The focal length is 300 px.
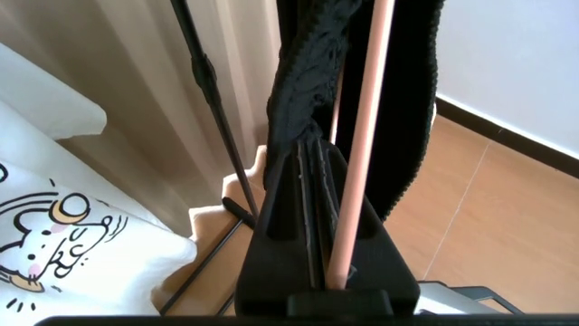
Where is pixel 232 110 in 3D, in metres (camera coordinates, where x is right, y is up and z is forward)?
(-0.185, 0.158, 0.942)

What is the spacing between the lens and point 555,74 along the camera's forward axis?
41.21 inches

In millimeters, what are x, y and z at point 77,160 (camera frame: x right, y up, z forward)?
(-353, -1, 478)

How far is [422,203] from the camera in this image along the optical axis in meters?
1.194

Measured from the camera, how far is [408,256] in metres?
1.088

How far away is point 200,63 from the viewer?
43.6 cm

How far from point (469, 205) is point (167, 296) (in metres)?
1.195

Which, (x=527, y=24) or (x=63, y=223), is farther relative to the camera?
(x=527, y=24)

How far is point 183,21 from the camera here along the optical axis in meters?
0.379

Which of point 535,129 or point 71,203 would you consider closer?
point 71,203

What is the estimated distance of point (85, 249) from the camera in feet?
1.569

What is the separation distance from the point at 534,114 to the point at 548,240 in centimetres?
48.9

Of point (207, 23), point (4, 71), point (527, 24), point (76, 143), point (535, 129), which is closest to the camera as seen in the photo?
point (4, 71)

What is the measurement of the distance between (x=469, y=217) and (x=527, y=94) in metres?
0.525

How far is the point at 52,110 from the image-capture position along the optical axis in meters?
0.427

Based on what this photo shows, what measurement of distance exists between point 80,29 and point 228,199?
0.802 meters

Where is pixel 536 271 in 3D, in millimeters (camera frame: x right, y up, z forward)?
(869, -397, 1043)

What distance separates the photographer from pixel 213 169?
1097 mm

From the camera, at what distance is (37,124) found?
1.380 ft

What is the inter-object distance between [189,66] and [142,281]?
533mm

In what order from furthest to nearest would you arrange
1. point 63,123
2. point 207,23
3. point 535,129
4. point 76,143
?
point 535,129
point 207,23
point 76,143
point 63,123

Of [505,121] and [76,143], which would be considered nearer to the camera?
[76,143]

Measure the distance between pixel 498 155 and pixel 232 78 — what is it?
1.195 metres
